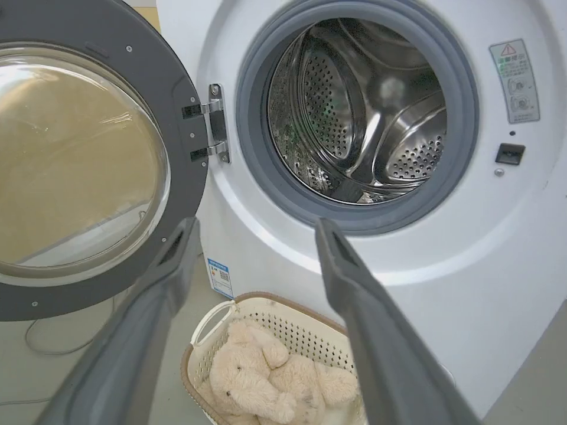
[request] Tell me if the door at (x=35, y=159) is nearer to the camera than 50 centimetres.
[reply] Yep.
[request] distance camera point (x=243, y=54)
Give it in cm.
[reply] Approx. 43.1 centimetres.
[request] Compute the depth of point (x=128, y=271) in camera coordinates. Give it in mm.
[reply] Approx. 463 millimetres.
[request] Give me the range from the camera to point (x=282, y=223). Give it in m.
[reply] Approx. 0.544 metres.
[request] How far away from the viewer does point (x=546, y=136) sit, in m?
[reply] Approx. 0.300 metres.
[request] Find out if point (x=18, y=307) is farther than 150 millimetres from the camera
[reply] Yep.
